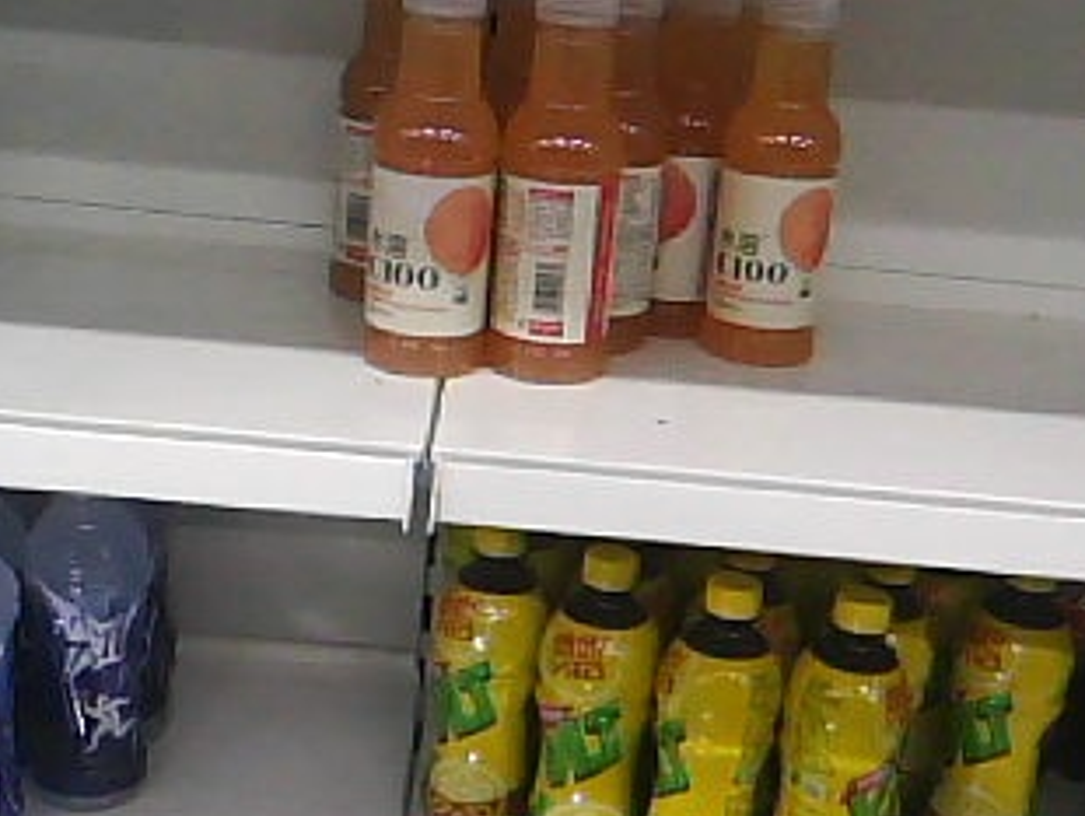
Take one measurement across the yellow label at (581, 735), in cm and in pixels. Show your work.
Real span: about 5.4 cm
Edge pixels: (541, 731), (639, 743)
Span in pixels = sqrt((639 - 541)^2 + (743 - 731)^2) = 99 px
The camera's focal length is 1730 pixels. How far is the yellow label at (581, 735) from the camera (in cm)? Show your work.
Distance from the camera = focal length * real span / span in pixels = 1730 * 5.4 / 99 = 94.4 cm
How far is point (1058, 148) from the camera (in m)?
1.066
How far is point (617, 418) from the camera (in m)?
0.860
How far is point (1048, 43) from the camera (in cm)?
104.2
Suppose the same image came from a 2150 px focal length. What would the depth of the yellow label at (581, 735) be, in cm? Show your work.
Distance from the camera = focal length * real span / span in pixels = 2150 * 5.4 / 99 = 117.3 cm
